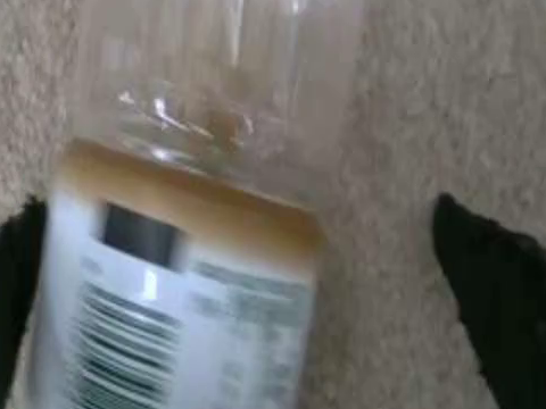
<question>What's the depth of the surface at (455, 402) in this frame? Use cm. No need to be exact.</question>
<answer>13 cm.</answer>
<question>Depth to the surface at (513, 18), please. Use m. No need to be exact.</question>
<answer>0.13 m.</answer>
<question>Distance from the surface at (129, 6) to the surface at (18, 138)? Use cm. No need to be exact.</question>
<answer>4 cm.</answer>
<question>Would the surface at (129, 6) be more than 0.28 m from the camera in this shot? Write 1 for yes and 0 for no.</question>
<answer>0</answer>
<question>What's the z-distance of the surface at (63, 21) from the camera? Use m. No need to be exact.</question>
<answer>0.14 m.</answer>
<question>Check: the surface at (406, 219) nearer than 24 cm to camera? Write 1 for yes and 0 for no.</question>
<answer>1</answer>
